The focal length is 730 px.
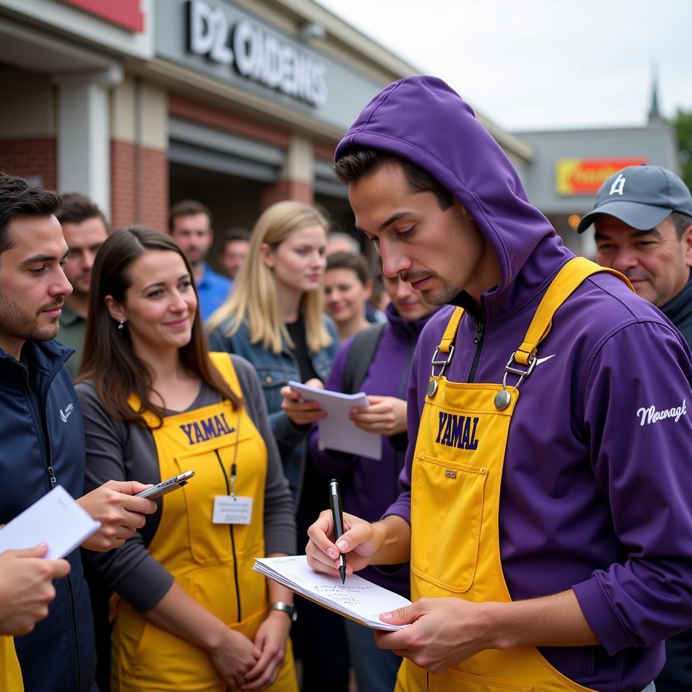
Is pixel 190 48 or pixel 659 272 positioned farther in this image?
pixel 190 48

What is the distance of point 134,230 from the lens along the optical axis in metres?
2.96

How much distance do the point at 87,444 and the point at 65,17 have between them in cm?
570

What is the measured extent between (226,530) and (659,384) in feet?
5.59

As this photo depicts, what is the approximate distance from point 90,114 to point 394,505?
23.0ft

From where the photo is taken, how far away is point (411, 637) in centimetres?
160

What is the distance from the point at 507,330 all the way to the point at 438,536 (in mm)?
544

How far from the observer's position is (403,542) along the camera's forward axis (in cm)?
211

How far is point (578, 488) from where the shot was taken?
5.35ft

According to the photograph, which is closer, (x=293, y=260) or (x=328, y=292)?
(x=293, y=260)

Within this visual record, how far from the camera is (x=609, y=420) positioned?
1540mm

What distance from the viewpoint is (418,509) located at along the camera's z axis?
1939mm

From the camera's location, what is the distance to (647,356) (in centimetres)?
154

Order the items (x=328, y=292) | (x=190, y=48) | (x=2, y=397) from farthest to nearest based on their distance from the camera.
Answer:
(x=190, y=48) → (x=328, y=292) → (x=2, y=397)

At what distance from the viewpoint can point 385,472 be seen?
3.28 meters

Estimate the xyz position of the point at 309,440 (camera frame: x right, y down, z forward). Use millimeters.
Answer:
(-183, 478, 3695)

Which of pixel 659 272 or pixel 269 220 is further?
pixel 269 220

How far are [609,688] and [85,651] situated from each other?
1562 mm

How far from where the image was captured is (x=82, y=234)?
12.9ft

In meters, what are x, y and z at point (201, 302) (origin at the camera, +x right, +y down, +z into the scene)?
(-1.34, -0.40, 6.75)

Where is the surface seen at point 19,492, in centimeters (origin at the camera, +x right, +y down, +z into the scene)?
(-92, 41, 205)

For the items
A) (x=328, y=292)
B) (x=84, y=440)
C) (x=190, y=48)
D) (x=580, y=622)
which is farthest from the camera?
(x=190, y=48)

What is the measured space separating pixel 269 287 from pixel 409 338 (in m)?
1.08
